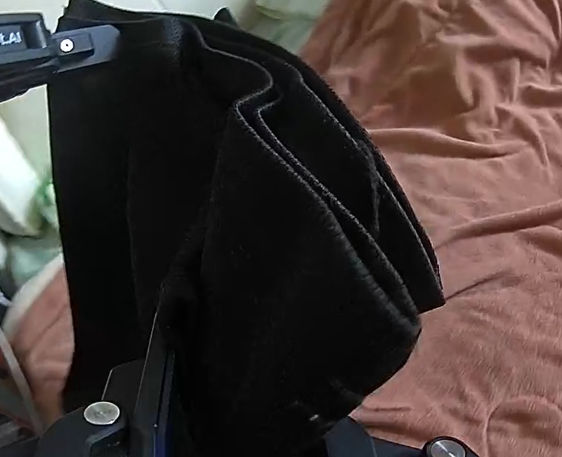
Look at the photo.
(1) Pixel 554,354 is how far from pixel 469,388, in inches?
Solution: A string stretched from pixel 469,388 to pixel 554,354 would measure 2.0in.
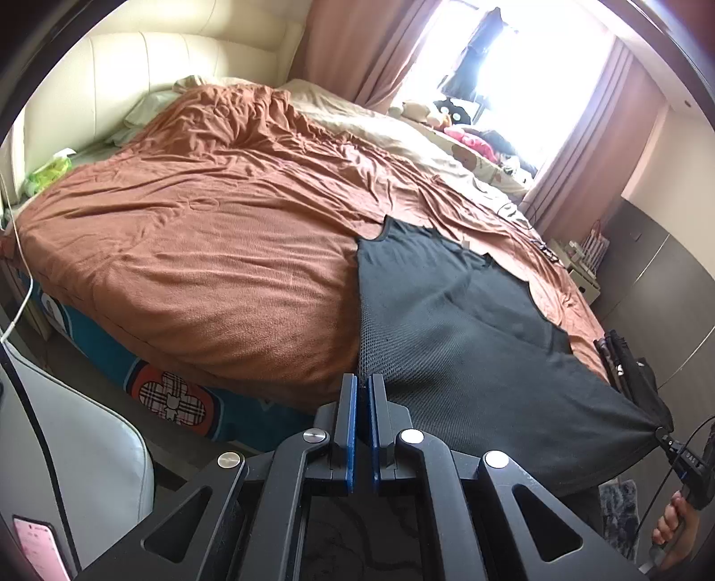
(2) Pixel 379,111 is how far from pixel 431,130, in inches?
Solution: A string stretched from pixel 431,130 to pixel 379,111 would measure 14.7in.
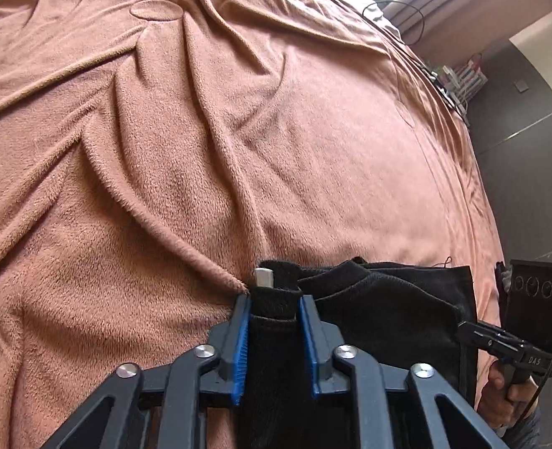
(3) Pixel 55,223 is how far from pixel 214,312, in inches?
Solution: A string stretched from pixel 214,312 to pixel 55,223 would measure 3.1in.
